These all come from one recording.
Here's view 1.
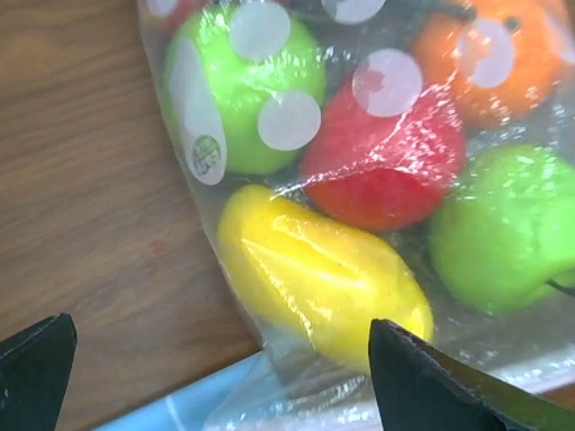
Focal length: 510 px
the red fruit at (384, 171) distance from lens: 207 mm.
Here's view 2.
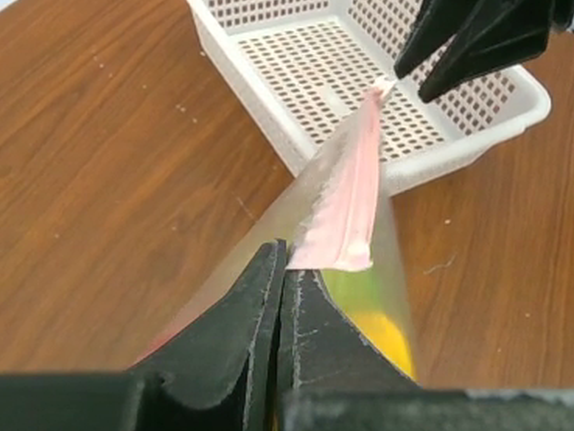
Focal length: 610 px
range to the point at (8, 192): 535 mm.
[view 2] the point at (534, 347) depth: 514 mm.
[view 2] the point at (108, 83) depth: 632 mm.
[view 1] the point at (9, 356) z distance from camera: 97 mm.
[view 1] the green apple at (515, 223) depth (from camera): 222 mm.
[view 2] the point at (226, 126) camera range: 618 mm.
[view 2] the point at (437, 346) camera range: 502 mm.
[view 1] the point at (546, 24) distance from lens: 214 mm.
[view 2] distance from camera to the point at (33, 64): 632 mm.
